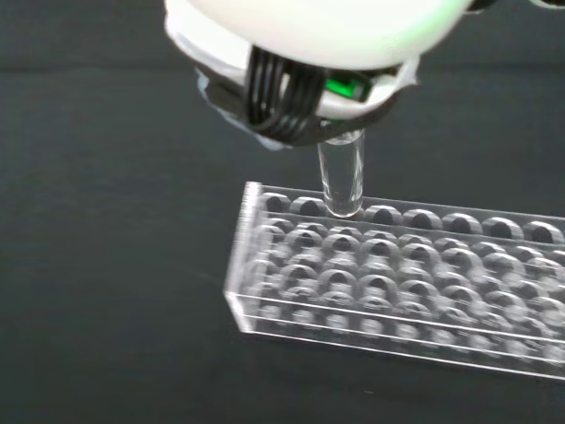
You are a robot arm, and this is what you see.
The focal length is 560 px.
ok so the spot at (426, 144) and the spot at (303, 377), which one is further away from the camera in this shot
spot at (426, 144)
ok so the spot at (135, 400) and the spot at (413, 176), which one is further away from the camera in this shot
spot at (413, 176)
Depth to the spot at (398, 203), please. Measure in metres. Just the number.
0.434
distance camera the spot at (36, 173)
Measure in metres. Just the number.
0.484
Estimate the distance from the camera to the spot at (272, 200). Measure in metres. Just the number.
0.434
